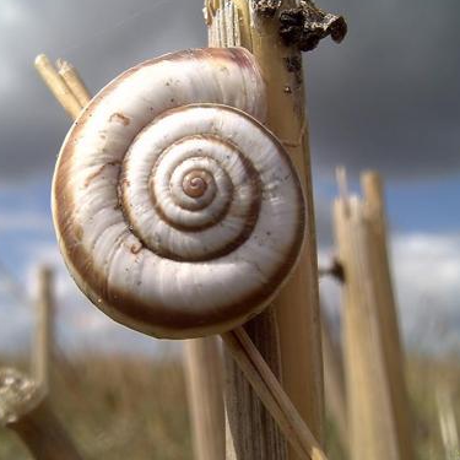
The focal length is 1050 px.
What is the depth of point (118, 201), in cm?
6.5
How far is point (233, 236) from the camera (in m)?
0.064
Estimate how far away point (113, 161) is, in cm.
6.5
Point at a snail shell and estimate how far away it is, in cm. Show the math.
Position in the image: (178, 195)
Edge pixels: (173, 337), (183, 53)
Apparent size = √((183 − 173)² + (337 − 53)²) = 284 px
Physical size ≈ 1.7 cm
Depth = focal length × physical size ÷ apparent size = 1050 × 1.7 ÷ 284 = 6.3 cm
